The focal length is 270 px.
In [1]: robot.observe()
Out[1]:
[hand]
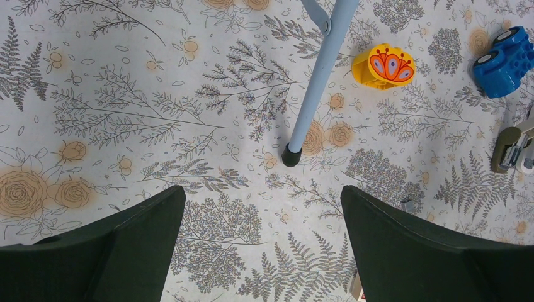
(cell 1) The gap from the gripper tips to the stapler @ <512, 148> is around 0.42 metres.
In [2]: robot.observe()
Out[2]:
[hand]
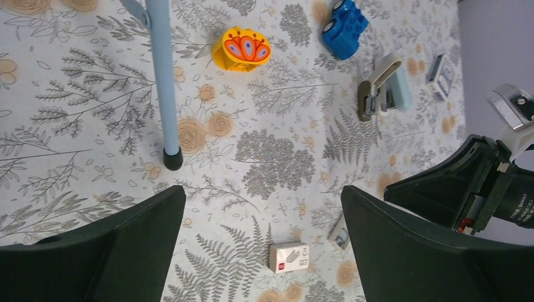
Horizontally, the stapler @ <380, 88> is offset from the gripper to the right.
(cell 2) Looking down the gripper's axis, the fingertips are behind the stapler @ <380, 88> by 0.30 metres.
